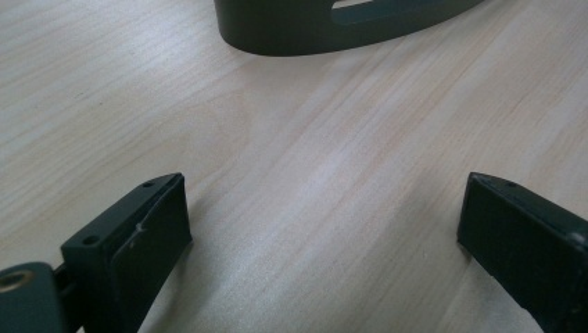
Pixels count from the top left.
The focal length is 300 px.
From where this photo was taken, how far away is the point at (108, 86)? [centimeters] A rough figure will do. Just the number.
13
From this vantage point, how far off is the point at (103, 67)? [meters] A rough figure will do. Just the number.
0.14
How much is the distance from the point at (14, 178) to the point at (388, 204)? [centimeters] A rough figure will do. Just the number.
14
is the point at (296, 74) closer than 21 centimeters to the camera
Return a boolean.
True
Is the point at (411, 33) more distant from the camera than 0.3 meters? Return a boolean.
False
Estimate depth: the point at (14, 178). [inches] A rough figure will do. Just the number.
4
